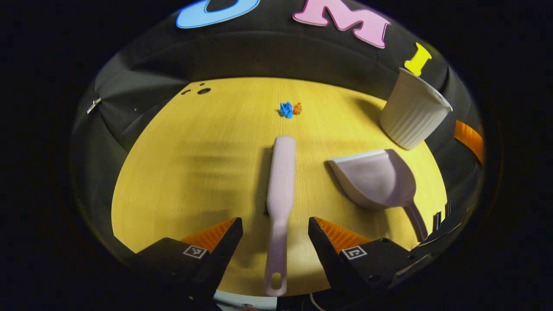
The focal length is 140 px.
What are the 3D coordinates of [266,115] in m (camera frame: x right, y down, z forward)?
(-0.024, -0.120, 0.331)

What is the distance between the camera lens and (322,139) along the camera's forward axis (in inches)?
11.77

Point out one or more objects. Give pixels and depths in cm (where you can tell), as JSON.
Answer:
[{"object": "white ribbed garbage bin", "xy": [412, 112]}, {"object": "pale pink broom", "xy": [281, 190], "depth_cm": 16.1}, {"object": "mauve dustpan", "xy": [376, 177], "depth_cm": 23.9}, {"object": "wooden desktop", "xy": [194, 164], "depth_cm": 23.1}]

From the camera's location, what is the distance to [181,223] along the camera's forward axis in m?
0.161

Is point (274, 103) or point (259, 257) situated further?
point (274, 103)

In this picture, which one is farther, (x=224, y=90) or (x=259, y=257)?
(x=224, y=90)

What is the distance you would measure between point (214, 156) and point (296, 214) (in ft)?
0.612

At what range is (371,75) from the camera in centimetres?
37.7

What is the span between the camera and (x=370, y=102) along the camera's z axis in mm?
465

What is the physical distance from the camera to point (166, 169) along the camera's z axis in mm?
216

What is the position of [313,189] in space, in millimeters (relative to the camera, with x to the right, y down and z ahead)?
(65, 61, 223)

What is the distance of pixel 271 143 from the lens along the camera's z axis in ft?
0.913

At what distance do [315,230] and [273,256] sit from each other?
0.052 meters

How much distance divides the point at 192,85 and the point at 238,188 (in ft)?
1.872

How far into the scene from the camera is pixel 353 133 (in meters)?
0.326

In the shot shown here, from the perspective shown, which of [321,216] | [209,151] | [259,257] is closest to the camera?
[259,257]

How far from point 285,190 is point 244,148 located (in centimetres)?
14.1

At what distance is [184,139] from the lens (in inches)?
10.49
